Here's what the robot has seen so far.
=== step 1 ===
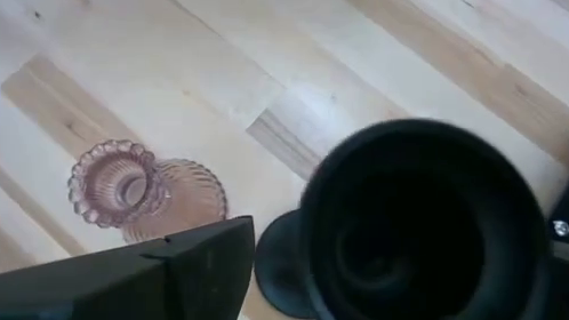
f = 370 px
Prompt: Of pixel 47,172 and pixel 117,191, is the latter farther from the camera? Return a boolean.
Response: False

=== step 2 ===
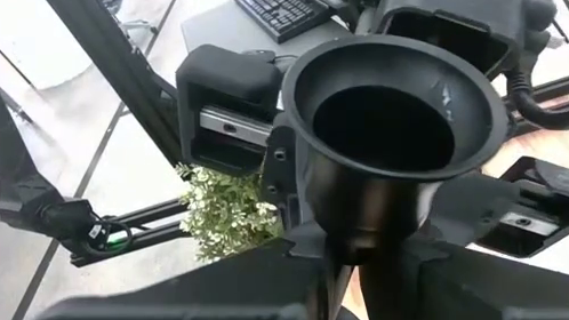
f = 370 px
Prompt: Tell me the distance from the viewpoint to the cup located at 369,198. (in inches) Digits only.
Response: 2.6

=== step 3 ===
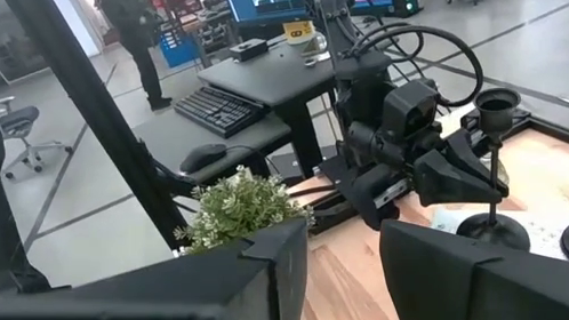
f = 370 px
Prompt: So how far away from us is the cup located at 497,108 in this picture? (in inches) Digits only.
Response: 15.0

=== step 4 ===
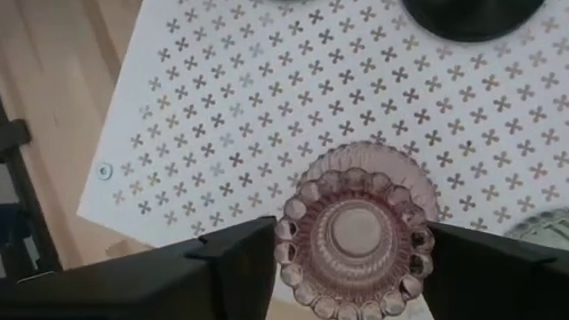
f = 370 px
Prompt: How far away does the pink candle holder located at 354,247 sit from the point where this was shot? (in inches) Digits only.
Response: 3.6

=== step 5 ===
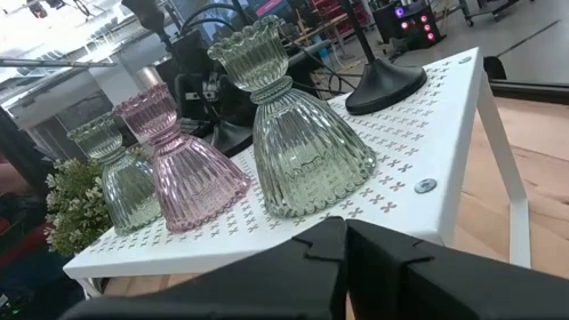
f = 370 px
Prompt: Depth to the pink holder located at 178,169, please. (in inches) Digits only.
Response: 9.9

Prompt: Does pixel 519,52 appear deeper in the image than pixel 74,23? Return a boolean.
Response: False

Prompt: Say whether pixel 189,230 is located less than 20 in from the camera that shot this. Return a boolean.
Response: True

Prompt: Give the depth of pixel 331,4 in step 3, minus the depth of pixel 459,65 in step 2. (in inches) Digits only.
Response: 19.4

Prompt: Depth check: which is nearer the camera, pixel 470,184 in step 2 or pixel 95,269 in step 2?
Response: pixel 470,184 in step 2

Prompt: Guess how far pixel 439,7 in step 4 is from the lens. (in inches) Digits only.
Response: 6.3

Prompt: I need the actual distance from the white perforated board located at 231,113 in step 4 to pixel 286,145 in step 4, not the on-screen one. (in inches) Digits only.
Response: 1.3

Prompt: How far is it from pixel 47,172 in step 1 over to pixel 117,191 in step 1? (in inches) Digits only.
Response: 5.0

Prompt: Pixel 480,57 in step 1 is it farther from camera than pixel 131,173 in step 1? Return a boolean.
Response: True

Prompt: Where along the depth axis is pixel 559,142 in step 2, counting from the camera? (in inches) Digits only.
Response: 19.4

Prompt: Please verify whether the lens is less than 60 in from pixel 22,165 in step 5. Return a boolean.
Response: True

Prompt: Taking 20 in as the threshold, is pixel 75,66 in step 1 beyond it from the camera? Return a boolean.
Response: False

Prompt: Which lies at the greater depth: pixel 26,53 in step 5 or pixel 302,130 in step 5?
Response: pixel 26,53 in step 5

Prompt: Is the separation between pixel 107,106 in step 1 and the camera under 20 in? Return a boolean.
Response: True

